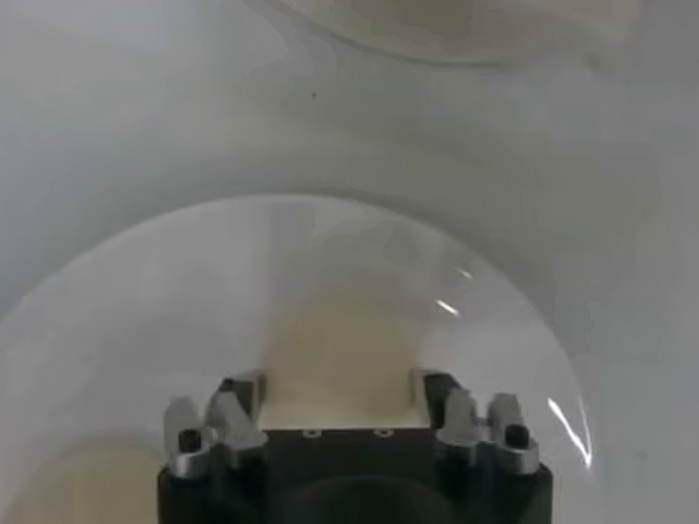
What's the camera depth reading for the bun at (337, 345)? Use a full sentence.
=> From where the picture was taken, the bun at (337, 345) is about 9.0 in away.
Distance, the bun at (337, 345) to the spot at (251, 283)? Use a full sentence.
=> The distance of the bun at (337, 345) from the spot at (251, 283) is about 1.9 in.
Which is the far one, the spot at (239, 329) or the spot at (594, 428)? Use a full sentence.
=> Of the spot at (239, 329) and the spot at (594, 428), the one sitting further away is the spot at (594, 428).
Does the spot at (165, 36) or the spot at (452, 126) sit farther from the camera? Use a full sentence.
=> Comparing the spot at (452, 126) and the spot at (165, 36), the more distant object is the spot at (452, 126).
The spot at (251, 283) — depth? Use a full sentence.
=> The camera sees the spot at (251, 283) at a depth of 8.4 in.
